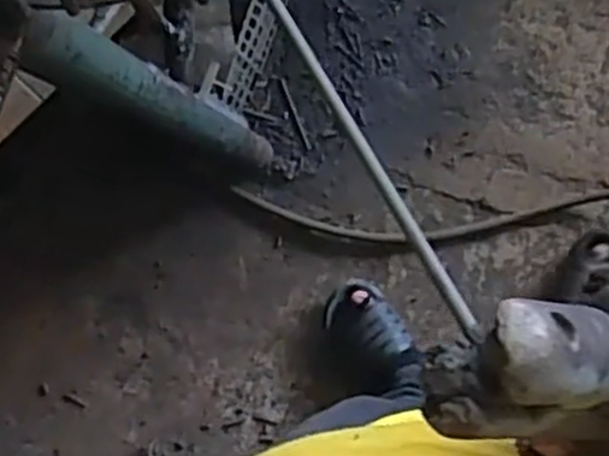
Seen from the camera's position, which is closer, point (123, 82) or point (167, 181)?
point (123, 82)

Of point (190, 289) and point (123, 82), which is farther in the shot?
point (190, 289)

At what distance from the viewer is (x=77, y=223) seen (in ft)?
4.155

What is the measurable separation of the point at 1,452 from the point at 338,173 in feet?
2.068

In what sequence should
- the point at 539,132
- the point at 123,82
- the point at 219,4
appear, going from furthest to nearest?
the point at 539,132
the point at 219,4
the point at 123,82

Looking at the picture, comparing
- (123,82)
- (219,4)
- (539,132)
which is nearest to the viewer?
(123,82)

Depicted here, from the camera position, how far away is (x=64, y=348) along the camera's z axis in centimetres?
128.7

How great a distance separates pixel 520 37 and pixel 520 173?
197 millimetres

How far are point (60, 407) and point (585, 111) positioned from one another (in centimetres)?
86.6

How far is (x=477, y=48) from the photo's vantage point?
3.981 ft

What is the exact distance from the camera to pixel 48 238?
1.273 metres

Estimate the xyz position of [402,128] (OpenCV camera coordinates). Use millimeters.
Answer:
(142, -145, 1228)

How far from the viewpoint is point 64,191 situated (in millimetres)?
1258

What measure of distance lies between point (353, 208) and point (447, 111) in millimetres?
195

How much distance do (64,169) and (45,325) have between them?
23.1cm

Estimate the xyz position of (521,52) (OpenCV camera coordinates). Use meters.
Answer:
(0.312, -0.252, 1.202)

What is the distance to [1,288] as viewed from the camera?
1.298m

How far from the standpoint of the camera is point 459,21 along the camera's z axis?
121.9 centimetres

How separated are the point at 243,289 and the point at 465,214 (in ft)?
1.102

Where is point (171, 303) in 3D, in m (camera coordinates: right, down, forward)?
(-0.192, 0.108, 1.269)

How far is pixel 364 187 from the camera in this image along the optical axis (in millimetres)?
1238

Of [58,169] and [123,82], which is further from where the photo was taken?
[58,169]

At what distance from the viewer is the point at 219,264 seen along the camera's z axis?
126.1 centimetres
